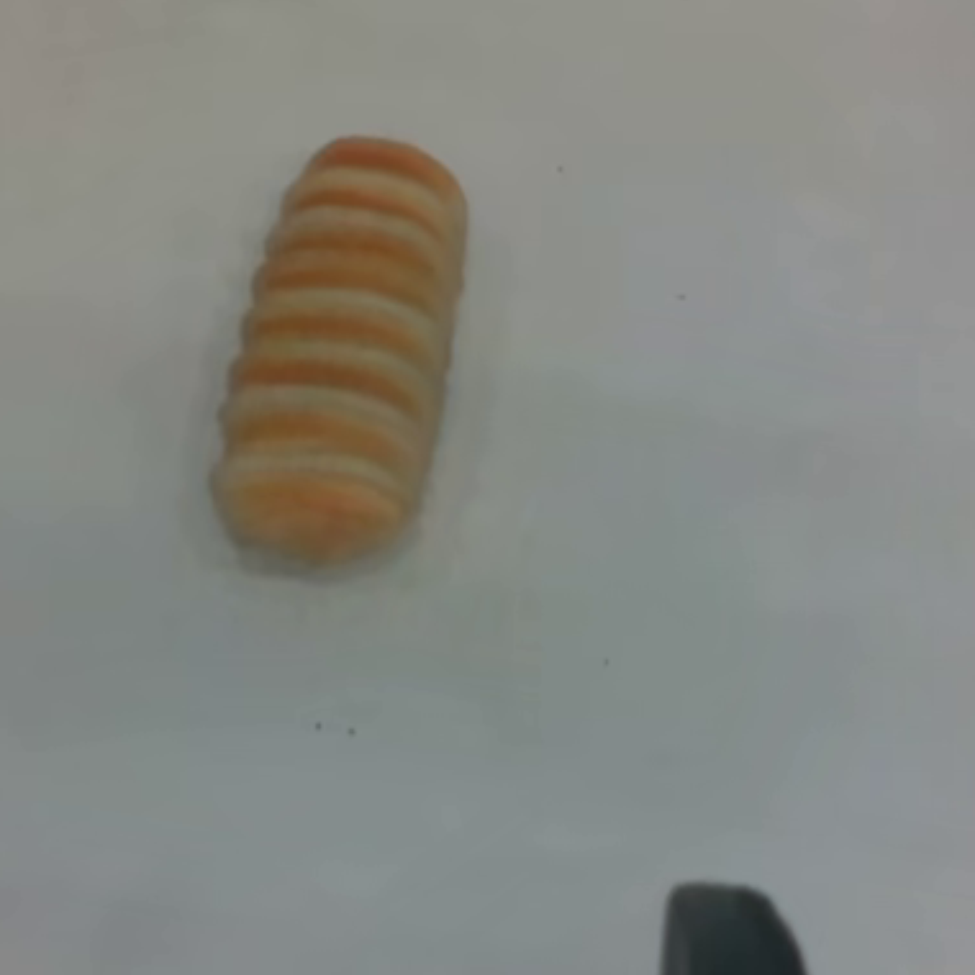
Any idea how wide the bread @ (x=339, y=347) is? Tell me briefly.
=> The bread @ (x=339, y=347) has a width of 64 mm.
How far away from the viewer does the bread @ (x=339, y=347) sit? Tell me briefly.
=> In camera coordinates, the bread @ (x=339, y=347) has a depth of 457 mm.
